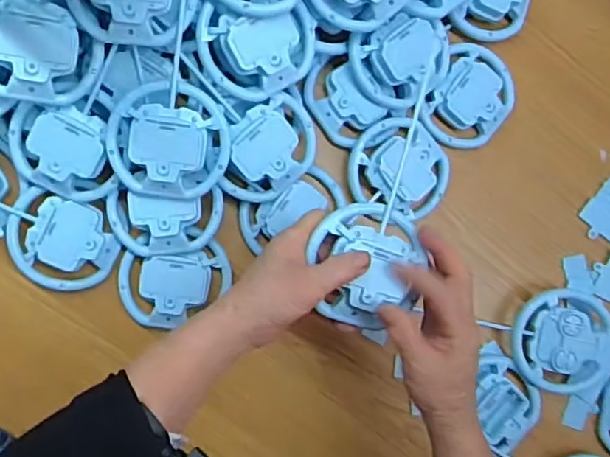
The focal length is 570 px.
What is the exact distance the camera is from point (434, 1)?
1.793 feet

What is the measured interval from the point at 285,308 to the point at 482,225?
0.30 meters

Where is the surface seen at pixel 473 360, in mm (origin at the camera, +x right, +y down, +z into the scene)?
(130, 102, 445)

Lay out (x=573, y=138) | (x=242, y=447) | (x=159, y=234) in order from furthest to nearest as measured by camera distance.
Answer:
1. (x=573, y=138)
2. (x=242, y=447)
3. (x=159, y=234)

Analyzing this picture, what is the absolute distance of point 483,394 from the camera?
1.933 ft

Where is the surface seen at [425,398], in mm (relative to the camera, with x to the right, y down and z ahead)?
(93, 131, 442)

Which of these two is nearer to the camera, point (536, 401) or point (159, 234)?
point (159, 234)

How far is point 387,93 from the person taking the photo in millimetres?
563

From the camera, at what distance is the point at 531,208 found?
2.060ft

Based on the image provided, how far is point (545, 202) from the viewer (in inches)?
24.88

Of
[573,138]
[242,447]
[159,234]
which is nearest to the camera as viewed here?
[159,234]

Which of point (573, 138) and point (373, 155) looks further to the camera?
point (573, 138)

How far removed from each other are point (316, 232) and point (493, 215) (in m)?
0.25

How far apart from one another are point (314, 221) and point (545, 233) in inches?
12.01

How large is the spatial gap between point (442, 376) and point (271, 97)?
28.5 centimetres

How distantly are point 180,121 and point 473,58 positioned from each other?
0.31 metres

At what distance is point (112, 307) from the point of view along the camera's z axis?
55.5 cm

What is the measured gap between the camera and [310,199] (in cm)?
55.6

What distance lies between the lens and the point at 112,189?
0.53 m

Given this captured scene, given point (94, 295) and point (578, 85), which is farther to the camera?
point (578, 85)

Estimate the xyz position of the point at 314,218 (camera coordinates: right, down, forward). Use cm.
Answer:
(0.8, -0.8, 46.4)

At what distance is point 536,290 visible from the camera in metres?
0.63

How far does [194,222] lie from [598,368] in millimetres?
451
